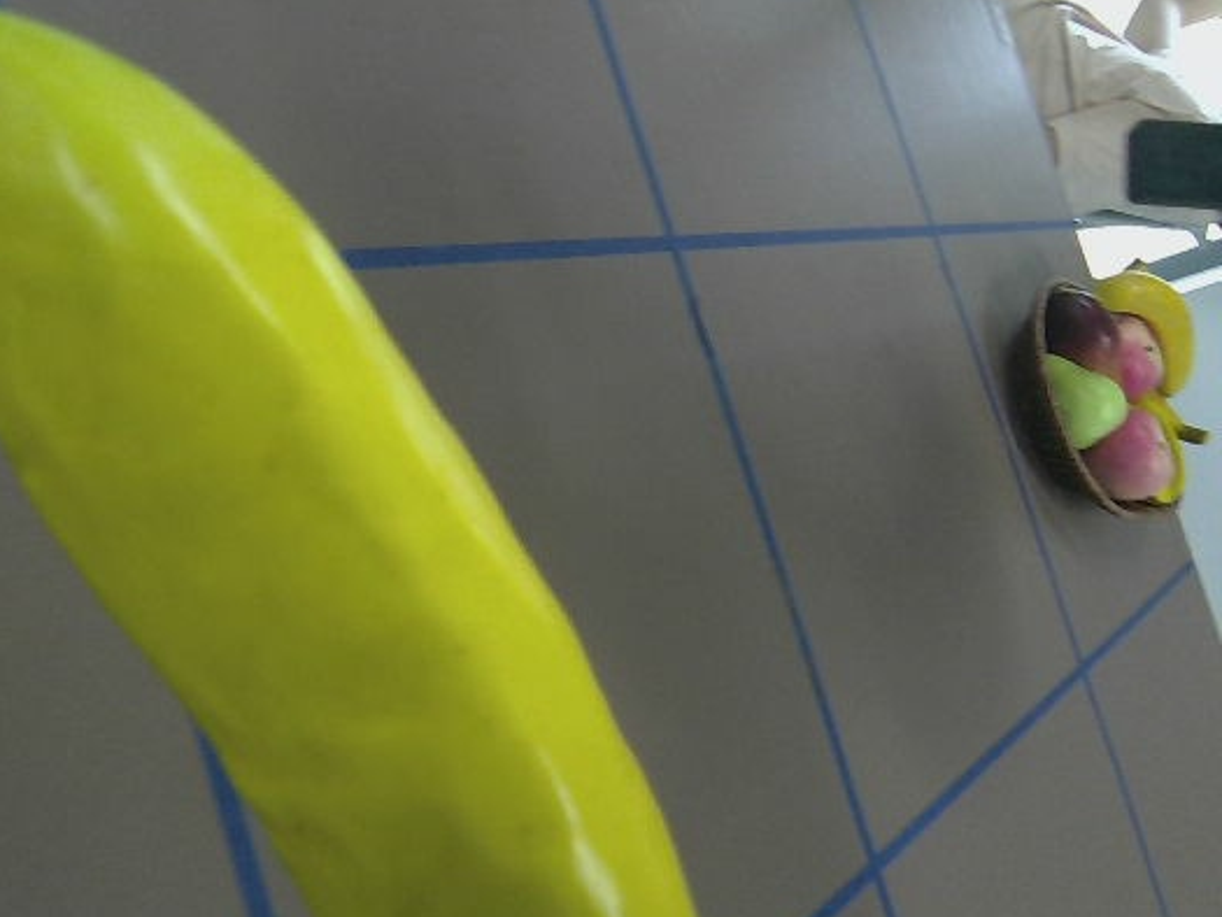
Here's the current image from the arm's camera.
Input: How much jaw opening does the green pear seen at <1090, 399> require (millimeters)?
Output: 53
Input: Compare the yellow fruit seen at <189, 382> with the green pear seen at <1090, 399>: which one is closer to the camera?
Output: yellow fruit
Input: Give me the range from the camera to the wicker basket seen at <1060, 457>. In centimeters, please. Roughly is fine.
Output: 98
